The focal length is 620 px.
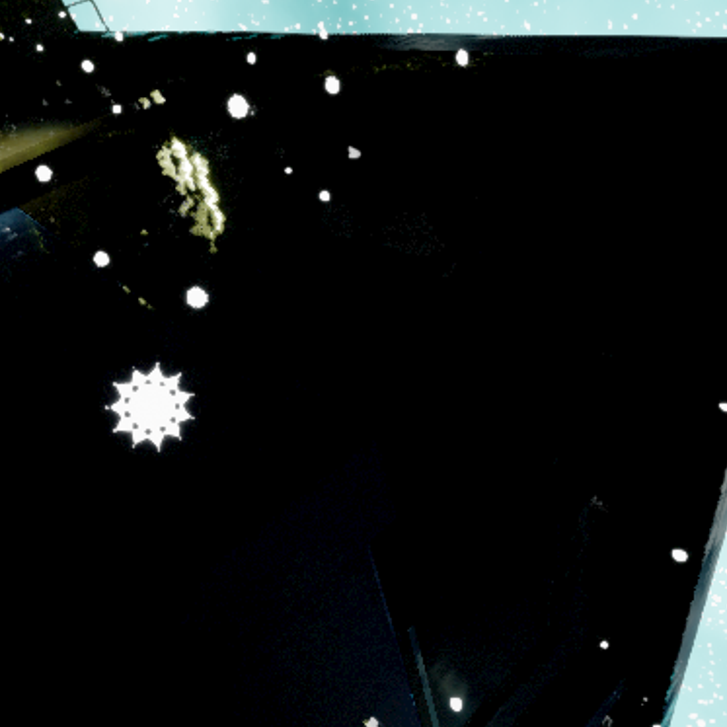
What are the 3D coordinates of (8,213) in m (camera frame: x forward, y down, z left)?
(10.36, -2.65, 6.26)

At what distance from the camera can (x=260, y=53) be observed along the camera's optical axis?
37.1ft

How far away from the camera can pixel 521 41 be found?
26.3ft

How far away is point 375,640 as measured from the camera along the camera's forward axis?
20.9 ft

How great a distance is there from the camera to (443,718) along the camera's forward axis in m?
8.81

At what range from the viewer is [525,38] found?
812 centimetres

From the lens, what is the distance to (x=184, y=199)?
30.3 ft

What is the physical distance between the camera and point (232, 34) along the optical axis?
12.7 metres

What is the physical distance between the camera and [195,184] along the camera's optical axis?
9.65 metres

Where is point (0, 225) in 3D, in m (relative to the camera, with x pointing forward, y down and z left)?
(9.98, -2.36, 6.17)

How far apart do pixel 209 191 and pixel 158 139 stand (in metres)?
3.64

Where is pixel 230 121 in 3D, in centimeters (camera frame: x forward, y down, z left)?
(1185, -471, 262)

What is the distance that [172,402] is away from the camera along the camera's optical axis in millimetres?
1429
